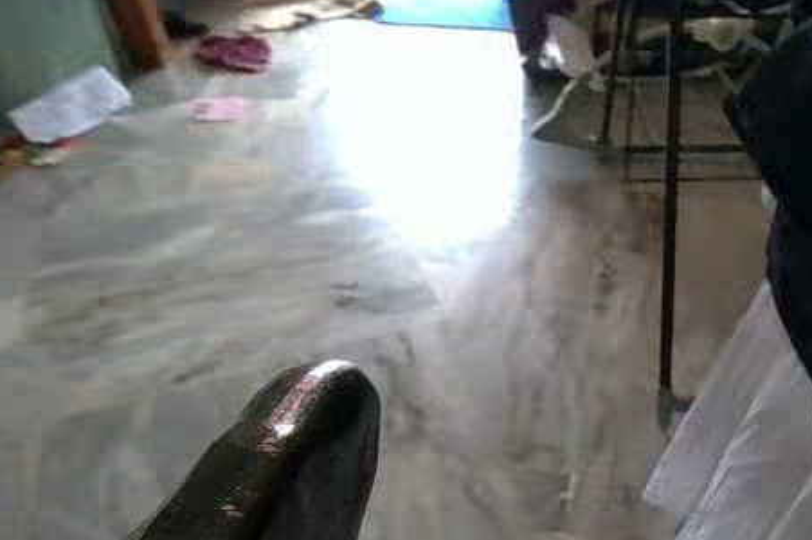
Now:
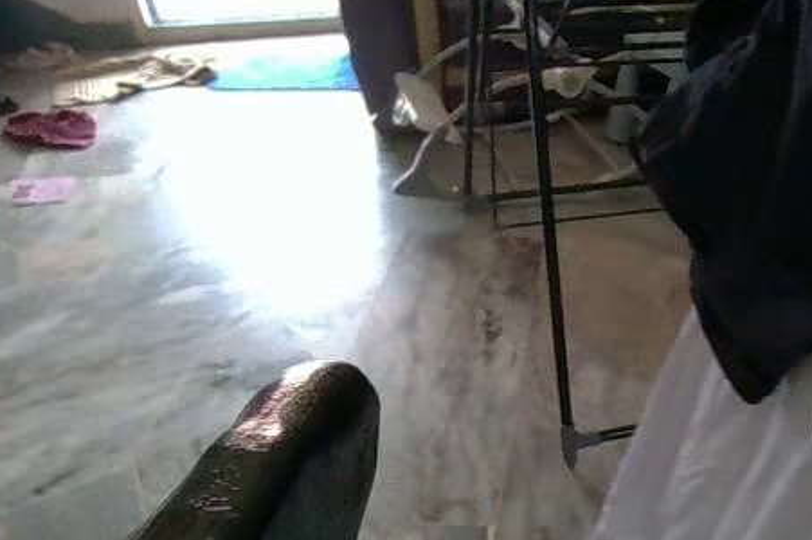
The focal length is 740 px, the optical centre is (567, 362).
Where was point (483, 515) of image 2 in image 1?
[568, 464]
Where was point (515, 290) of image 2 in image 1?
[637, 246]
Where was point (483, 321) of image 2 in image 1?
[599, 273]
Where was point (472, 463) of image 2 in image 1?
[566, 411]
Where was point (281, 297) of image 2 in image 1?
[411, 229]
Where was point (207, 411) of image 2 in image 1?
[330, 328]
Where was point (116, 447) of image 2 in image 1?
[248, 350]
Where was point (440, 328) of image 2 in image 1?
[556, 275]
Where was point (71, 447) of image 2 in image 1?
[211, 345]
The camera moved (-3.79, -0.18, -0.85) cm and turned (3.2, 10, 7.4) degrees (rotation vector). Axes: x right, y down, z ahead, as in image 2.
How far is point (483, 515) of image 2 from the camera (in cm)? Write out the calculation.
In image 1: (568, 464)
Lens distortion: small
Without the rotation = (568, 464) rotated by (-3.2, -10, -7.4) degrees = (454, 516)
Parallax in x = 454 - 483 = -29 px
Pixels from centre = 454 - 567 = -113 px
Depth = (focal length * move right - pixels from centre * move ahead) / parallax = (740 * (-3.79) - (-113) * (-0.85)) / (-29) = (-2804.6 - 96.05) / (-29) = -2900.65 / (-29) = 100.0 cm
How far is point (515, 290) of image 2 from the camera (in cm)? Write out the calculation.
In image 1: (637, 246)
Lens distortion: small
Without the rotation = (637, 246) rotated by (-3.2, -10, -7.4) degrees = (495, 288)
Parallax in x = 495 - 515 = -20 px
Pixels from centre = 495 - 567 = -72 px
Depth = (focal length * move right - pixels from centre * move ahead) / parallax = (740 * (-3.79) - (-72) * (-0.85)) / (-20) = (-2804.6 - 61.2) / (-20) = -2865.8 / (-20) = 143.3 cm
